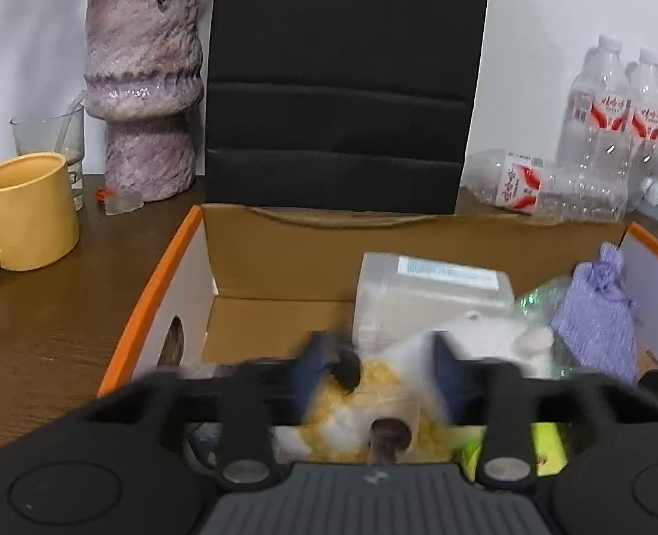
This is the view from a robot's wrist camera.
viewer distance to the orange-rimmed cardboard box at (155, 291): 0.197 metres.
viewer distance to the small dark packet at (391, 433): 0.144 metres.
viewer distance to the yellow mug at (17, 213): 0.298 metres.
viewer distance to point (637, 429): 0.060 metres.
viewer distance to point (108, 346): 0.265 metres.
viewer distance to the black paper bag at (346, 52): 0.370 metres.
